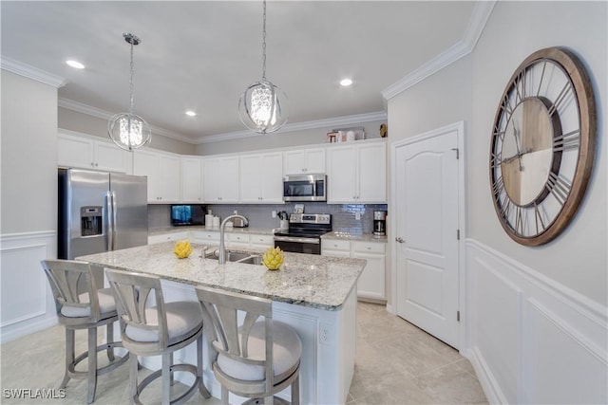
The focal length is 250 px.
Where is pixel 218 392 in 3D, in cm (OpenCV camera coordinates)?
(-61, 134, 177)

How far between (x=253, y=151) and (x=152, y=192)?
1.84 metres

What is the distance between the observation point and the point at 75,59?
2.47m

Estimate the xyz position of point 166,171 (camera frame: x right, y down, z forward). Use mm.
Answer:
(-2465, -563, 4516)

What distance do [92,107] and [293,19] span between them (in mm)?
3476

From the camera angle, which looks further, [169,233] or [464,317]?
[169,233]

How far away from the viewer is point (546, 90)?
1.11 meters

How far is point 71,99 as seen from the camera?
135 inches

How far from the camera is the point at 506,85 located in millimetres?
1515

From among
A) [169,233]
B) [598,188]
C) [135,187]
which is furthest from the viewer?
[169,233]

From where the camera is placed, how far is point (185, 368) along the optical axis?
172cm

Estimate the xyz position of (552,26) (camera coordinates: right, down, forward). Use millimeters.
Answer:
(1086, -773, 1100)

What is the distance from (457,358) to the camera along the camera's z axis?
7.36 ft

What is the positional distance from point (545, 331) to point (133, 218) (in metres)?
4.24

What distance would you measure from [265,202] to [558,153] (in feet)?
12.7

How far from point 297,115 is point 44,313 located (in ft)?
13.3

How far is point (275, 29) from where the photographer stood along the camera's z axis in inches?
80.8

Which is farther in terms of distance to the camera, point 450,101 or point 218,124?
point 218,124

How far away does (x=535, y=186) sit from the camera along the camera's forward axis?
46.2 inches

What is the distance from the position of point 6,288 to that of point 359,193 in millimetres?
4169

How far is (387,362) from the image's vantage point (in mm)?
2186

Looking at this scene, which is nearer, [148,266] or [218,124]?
[148,266]

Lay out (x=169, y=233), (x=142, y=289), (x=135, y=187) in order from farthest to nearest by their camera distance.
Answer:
(x=169, y=233), (x=135, y=187), (x=142, y=289)
